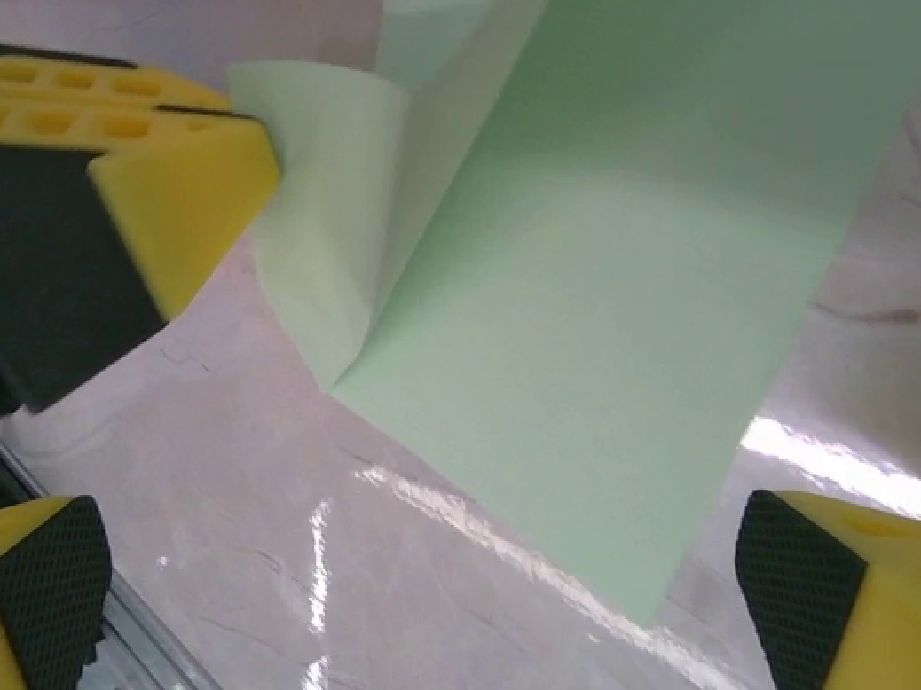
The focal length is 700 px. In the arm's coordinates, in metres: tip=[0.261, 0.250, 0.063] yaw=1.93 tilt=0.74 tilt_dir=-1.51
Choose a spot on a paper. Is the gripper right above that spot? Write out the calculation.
Paper: at (579, 343)
Going straight down, the gripper lands at: (608, 394)
Gap right in the image ≈ -0.006 m
Gap up in the image ≈ 0.009 m
Image right, in the arm's axes = (cos(yaw), sin(yaw)) = (cos(1.93), sin(1.93)) = (-0.352, 0.936)
Image up, in the arm's axes = (-sin(yaw), cos(yaw)) = (-0.936, -0.352)
Move = gap right × image right + gap up × image up = -0.006 × (-0.352, 0.936) + 0.009 × (-0.936, -0.352) = (-0.006, -0.009) m
Goal = tip + move = (0.261, 0.250) + (-0.006, -0.009) = (0.255, 0.241) m
Distance to move = √((-0.006)² + (-0.009)²) = 0.011 m
Lined up (within 0.02 m)? 0.011 < 0.02, so yes
